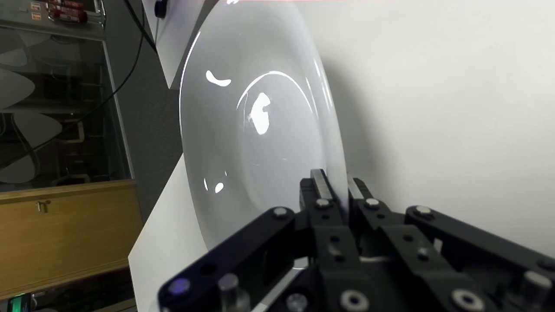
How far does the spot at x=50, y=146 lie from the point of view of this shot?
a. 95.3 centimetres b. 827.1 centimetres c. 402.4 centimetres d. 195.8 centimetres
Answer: c
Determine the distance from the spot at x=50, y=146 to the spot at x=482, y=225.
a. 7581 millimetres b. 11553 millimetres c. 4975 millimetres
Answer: c
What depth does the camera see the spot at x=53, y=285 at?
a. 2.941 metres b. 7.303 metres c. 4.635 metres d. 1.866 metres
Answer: a
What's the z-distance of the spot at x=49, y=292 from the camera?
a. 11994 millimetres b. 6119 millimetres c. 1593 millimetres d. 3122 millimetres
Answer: d
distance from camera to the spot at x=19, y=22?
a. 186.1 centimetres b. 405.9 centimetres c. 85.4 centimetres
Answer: b
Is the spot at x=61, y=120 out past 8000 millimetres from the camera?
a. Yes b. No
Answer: b
